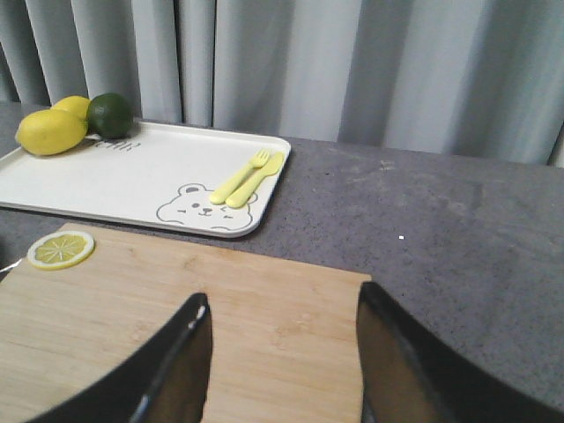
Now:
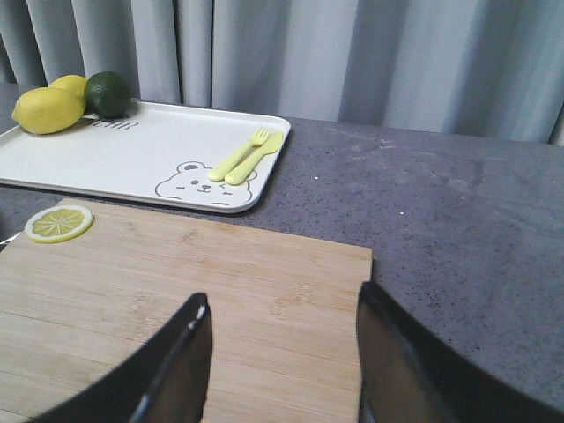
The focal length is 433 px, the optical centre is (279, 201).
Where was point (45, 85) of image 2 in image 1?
[48, 103]
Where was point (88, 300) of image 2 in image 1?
[89, 329]
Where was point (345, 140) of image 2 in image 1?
[345, 161]
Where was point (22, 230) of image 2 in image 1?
[24, 256]
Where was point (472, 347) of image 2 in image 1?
hidden
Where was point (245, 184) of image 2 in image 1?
[246, 207]
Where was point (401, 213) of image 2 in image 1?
[400, 237]
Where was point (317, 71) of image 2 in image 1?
[317, 92]
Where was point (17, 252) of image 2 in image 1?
[19, 279]
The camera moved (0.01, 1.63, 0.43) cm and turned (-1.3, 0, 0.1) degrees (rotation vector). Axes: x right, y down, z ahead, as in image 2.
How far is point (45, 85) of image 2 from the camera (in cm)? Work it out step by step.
Match in image 1: (48, 103)
Lens distortion: small
Without the rotation = (48, 103) rotated by (1.3, 0, -0.1) degrees = (47, 93)
Parallax in y = 93 − 85 = 8 px, too small to triangulate
Estimated depth ≈ 84.5 cm
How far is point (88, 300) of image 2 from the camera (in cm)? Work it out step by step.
Match in image 1: (89, 329)
Lens distortion: small
Without the rotation = (89, 329) rotated by (1.3, 0, -0.1) degrees = (90, 319)
Parallax in y = 319 − 300 = 19 px
Pixels from centre = 319 − 201 = 118 px
Depth = (focal length × move down − pixels from centre × move ahead) ÷ parallax = (433 × 1.63 − 118 × 0.43) ÷ 19 = (705.79 − 50.74) ÷ 19 = 655.05 ÷ 19 = 34.5 cm
